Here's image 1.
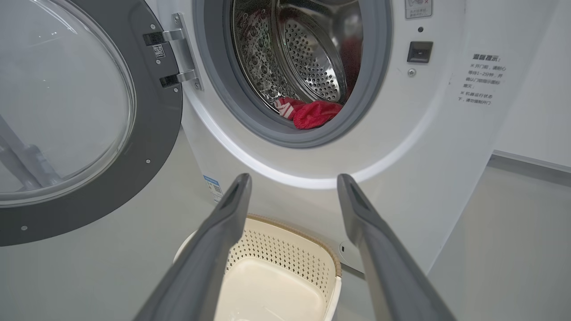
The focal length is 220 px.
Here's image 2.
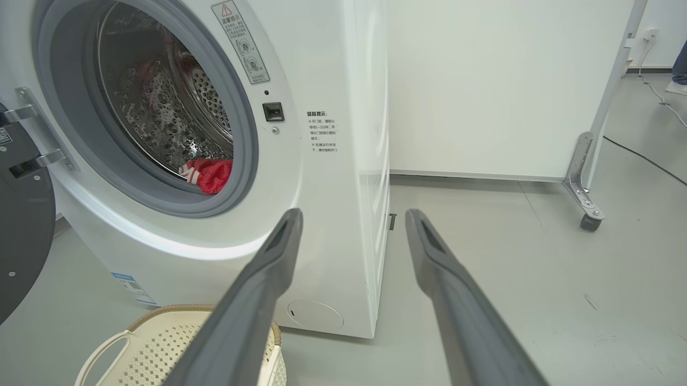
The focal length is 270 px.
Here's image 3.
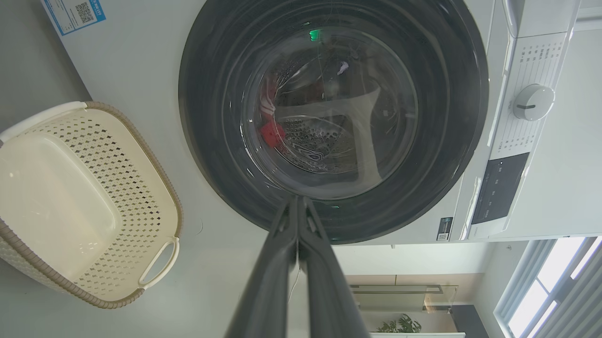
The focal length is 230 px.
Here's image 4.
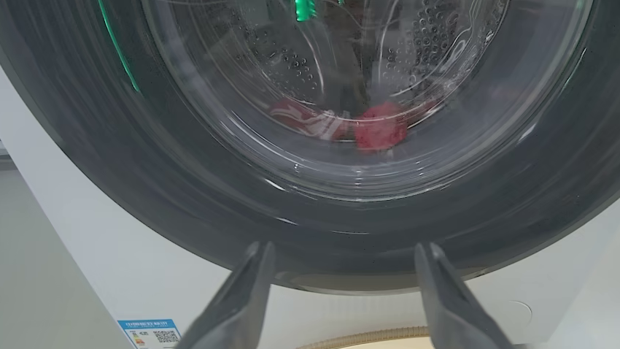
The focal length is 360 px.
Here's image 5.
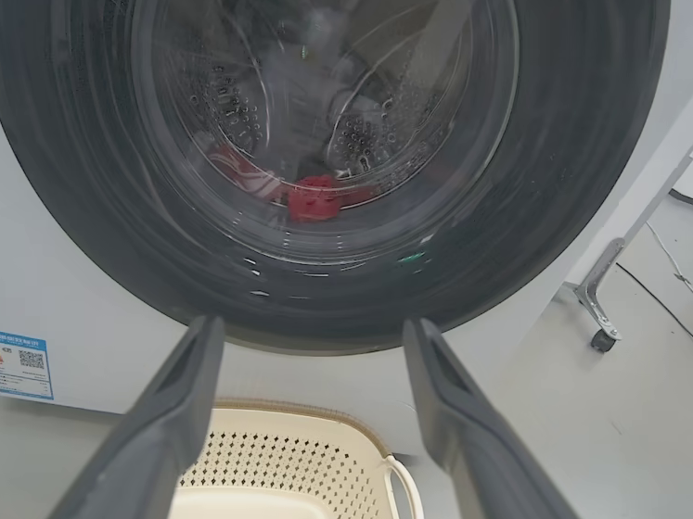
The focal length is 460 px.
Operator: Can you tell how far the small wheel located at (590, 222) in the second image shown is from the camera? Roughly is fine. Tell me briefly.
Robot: Looks like 705 millimeters.
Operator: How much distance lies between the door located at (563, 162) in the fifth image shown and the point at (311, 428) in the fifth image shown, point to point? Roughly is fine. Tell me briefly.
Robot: It's about 365 millimeters.
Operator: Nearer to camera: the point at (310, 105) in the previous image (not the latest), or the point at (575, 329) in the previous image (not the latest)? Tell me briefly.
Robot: It looks like the point at (310, 105) in the previous image (not the latest) is nearer.
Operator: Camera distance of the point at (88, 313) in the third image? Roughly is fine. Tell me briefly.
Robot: Roughly 407 millimeters.
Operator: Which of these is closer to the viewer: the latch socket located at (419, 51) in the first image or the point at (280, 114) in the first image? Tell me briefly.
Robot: The latch socket located at (419, 51) in the first image is the nearer one.
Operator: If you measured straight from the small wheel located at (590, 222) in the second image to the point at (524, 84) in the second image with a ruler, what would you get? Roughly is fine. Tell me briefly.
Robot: Straight line: 424 millimeters.
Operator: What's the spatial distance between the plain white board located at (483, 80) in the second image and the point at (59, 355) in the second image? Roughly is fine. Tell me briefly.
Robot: My estimate is 1232 millimeters.
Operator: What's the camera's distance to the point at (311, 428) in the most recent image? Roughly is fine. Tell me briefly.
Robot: The camera is 500 millimeters from the point at (311, 428) in the most recent image.
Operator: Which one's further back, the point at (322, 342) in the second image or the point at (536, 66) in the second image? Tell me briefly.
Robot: The point at (536, 66) in the second image is further away.
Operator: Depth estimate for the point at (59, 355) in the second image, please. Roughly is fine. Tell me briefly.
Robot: It's roughly 553 millimeters from the lens.
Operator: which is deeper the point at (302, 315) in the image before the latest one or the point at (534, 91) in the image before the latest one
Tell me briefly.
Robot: The more distant is the point at (302, 315) in the image before the latest one.
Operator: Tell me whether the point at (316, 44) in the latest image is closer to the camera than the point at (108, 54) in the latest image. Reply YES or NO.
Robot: NO.
